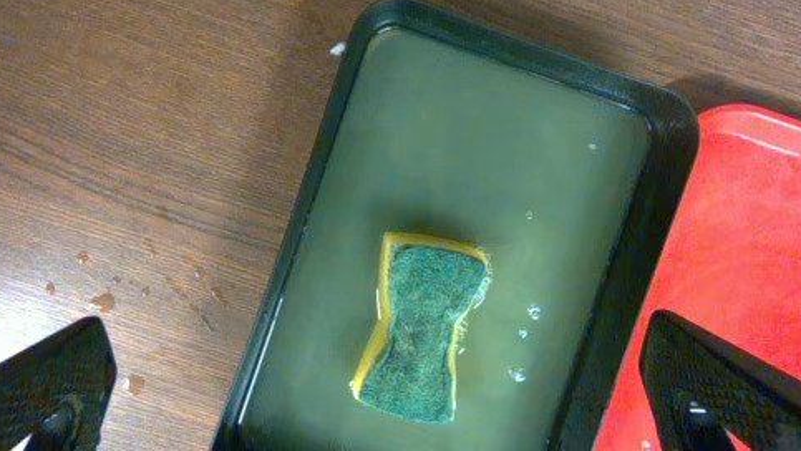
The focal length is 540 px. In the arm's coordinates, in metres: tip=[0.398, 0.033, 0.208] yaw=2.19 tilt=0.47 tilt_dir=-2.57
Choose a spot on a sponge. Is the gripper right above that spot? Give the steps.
Sponge: at (422, 327)
Going straight down, the gripper lands at: (371, 219)
Gap right in the picture ≈ 0.015 m
Gap up in the picture ≈ -0.017 m
Picture right, in the arm's axes = (cos(yaw), sin(yaw)) = (cos(2.19), sin(2.19)) = (-0.580, 0.814)
Picture up, in the arm's axes = (-sin(yaw), cos(yaw)) = (-0.814, -0.580)
Move = gap right × picture right + gap up × picture up = 0.015 × (-0.580, 0.814) + (-0.017) × (-0.814, -0.580) = (0.005, 0.022) m
New position = tip + move = (0.398, 0.033) + (0.005, 0.022) = (0.403, 0.055) m
Length of the move = √(0.005² + 0.022²) = 0.023 m
Lined up (within 0.02 m)? 0.023 ≥ 0.02, so no
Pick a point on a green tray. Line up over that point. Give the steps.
Green tray: at (330, 169)
Going straight down, the gripper lands at: (371, 219)
Gap right in the picture ≈ -0.024 m
Gap up in the picture ≈ 0.028 m
Picture right, in the arm's axes = (cos(yaw), sin(yaw)) = (cos(2.19), sin(2.19)) = (-0.580, 0.814)
Picture up, in the arm's axes = (-sin(yaw), cos(yaw)) = (-0.814, -0.580)
Move = gap right × picture right + gap up × picture up = -0.024 × (-0.580, 0.814) + 0.028 × (-0.814, -0.580) = (-0.009, -0.036) m
New position = tip + move = (0.398, 0.033) + (-0.009, -0.036) = (0.389, -0.003) m
Length of the move = √((-0.009)² + (-0.036)²) = 0.037 m
Lined up already (within 0.02 m)? 0.037 ≥ 0.02, so no
